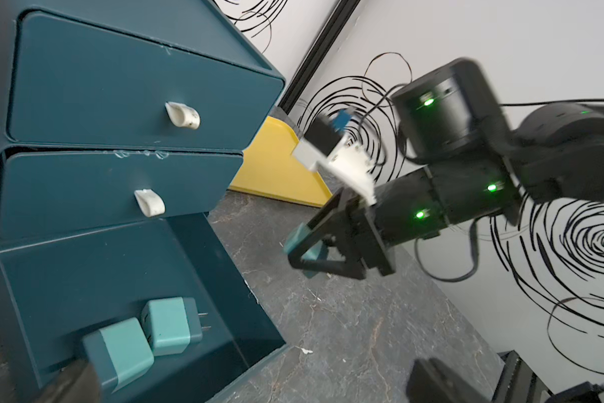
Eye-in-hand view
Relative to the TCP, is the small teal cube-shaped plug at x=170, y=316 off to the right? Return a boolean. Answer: False
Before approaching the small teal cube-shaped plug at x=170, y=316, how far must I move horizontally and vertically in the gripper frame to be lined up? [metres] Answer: Left: 0.073m, then down: 0.147m.
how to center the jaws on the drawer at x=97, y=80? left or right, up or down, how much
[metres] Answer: Left: 0.086m, then up: 0.052m.
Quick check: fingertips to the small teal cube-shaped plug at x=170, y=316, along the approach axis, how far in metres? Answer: 0.156m.
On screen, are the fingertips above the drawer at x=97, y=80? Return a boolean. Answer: False.
